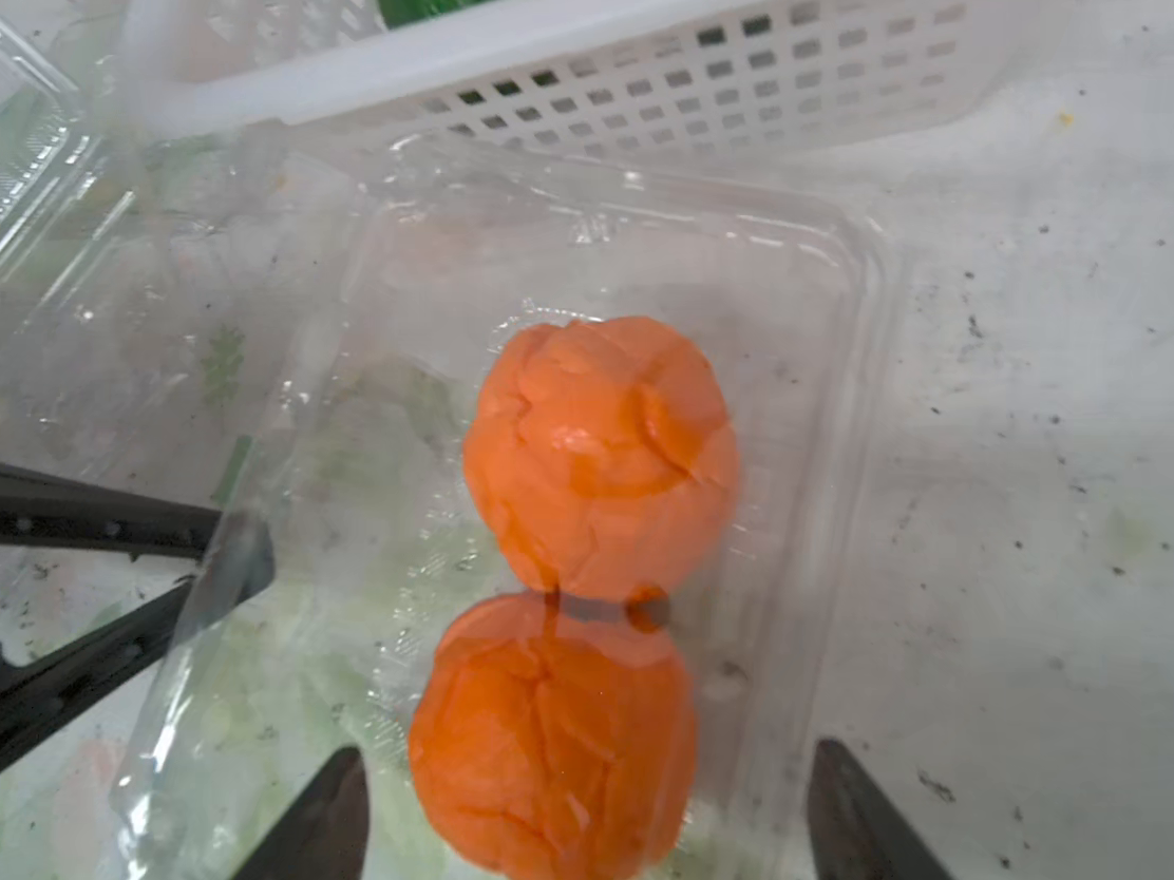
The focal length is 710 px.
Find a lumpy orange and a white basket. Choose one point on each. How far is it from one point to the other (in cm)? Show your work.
Lumpy orange: pixel (604, 462), depth ≈ 15.3 cm
White basket: pixel (815, 27), depth ≈ 16.4 cm
Difference across the image ≈ 10.5 cm
Depth difference = 16.4 - 15.3 = 1.1 cm
Distance = sqrt(difference across the image^2 + depth difference^2) = sqrt(10.5^2 + 1.1^2) = 10.6 cm
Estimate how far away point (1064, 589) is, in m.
0.167
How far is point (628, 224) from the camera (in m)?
0.243
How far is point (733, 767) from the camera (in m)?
0.176
